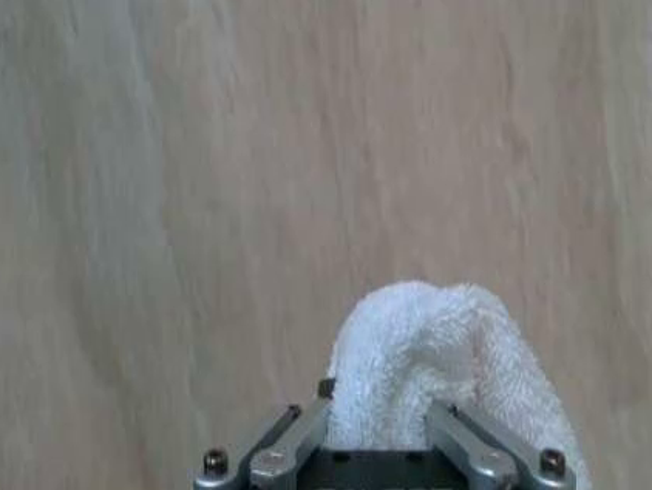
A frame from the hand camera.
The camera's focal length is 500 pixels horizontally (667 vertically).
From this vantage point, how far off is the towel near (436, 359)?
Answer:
16.9 centimetres
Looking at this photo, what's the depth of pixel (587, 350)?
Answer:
32.3 centimetres
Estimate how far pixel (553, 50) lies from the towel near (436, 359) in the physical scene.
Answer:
19.8 centimetres
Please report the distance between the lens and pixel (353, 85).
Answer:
29.5 centimetres
